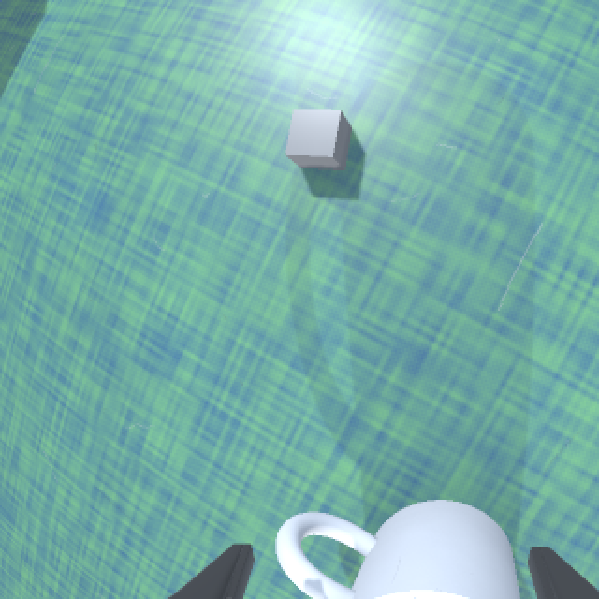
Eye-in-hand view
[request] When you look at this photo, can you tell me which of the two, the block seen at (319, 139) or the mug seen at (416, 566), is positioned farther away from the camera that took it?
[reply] block
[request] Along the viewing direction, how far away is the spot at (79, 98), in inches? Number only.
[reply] 11.3
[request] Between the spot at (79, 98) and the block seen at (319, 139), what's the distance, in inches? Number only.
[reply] 6.9
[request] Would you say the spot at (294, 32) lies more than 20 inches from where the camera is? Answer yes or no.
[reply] No.
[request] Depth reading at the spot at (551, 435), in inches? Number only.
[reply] 7.8
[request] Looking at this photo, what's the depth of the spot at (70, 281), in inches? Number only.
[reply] 11.1
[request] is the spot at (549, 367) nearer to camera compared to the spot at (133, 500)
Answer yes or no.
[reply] Yes.
